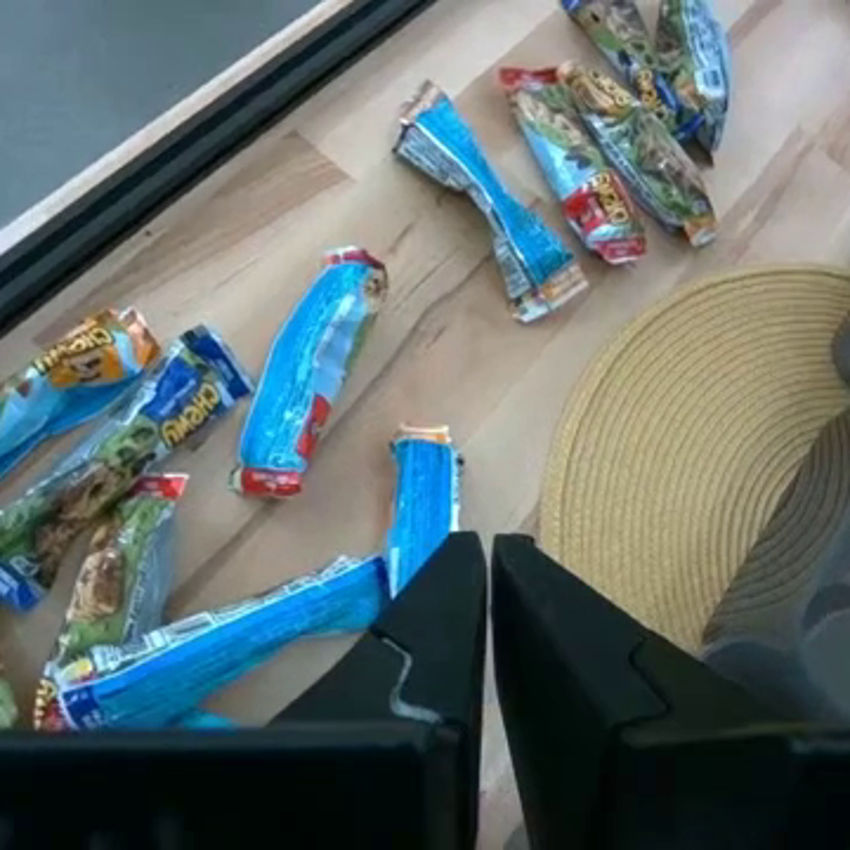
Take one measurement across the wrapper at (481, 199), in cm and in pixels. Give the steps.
Actual size ≈ 13.3 cm
Endpoints: (410, 102), (558, 306)
Size in pixels = √((558 - 410)² + (306 - 102)²) = 252 px
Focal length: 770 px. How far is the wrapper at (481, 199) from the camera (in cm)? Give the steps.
Depth = focal length · actual size / size in pixels = 770 · 13.3 / 252 = 40.6 cm
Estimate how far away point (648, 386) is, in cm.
39.4
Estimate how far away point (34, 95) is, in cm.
132.5
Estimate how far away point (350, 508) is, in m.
0.341
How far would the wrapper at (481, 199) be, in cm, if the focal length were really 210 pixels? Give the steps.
Depth = focal length · actual size / size in pixels = 210 · 13.3 / 252 = 11.1 cm
